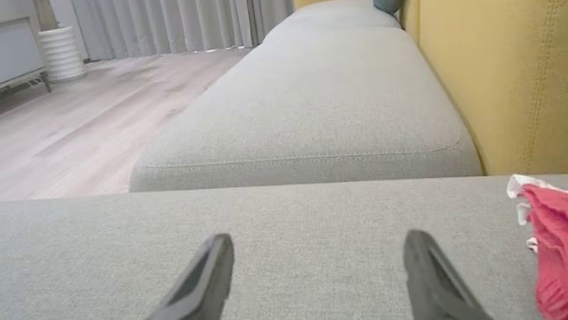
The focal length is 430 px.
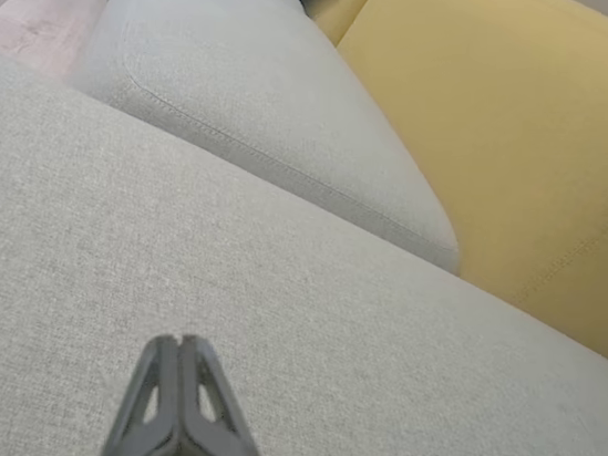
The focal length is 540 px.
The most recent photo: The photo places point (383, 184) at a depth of 769 mm.
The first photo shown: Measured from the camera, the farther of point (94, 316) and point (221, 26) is point (221, 26).
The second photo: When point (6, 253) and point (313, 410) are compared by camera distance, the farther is point (313, 410).
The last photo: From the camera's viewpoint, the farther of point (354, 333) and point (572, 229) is point (572, 229).
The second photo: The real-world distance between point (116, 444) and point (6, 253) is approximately 185 mm.
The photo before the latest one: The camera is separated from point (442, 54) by 977 mm.
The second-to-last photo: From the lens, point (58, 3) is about 3743 mm away.
